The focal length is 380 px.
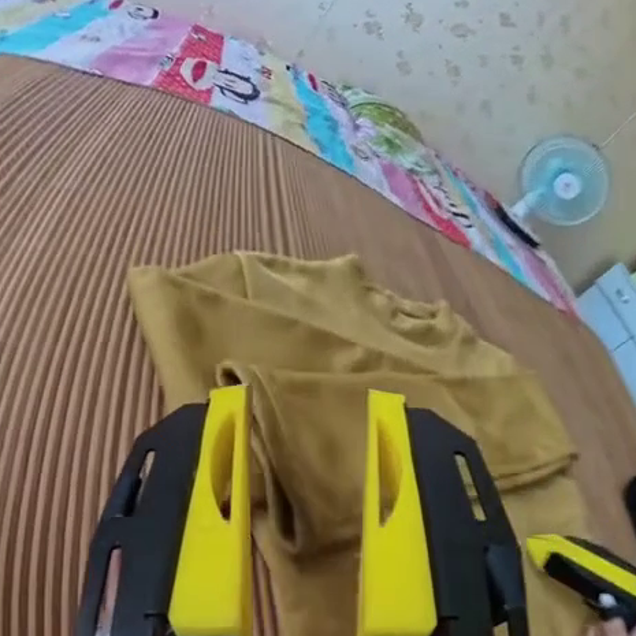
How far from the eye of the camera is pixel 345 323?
33.4cm

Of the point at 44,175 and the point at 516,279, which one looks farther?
the point at 516,279

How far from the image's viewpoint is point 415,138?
108.8 centimetres

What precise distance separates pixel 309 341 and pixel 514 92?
1.501 meters

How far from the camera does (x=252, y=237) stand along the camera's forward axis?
0.378m

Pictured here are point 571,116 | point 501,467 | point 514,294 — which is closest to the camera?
point 501,467

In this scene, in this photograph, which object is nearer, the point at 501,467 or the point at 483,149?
the point at 501,467

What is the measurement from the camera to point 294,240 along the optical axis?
0.420m

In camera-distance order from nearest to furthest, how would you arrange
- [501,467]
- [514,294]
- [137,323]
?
[137,323], [501,467], [514,294]

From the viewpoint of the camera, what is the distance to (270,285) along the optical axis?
30.3cm

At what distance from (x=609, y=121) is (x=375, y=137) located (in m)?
1.206

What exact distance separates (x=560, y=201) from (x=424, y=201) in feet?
2.564

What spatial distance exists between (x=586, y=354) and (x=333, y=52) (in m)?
1.175

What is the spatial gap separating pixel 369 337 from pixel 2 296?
287 mm

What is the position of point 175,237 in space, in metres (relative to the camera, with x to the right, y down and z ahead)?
(-0.120, -0.072, 0.319)

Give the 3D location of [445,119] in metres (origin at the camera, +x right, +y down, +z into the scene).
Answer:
(0.457, -0.743, 1.309)

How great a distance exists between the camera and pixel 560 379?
2.118 ft

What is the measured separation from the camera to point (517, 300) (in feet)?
2.581

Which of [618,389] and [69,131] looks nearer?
[69,131]

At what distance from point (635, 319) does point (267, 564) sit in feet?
7.626

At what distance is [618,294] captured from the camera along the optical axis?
180.8 cm

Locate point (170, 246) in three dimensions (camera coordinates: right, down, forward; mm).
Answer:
(-120, -62, 307)

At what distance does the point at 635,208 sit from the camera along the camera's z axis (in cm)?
162.6
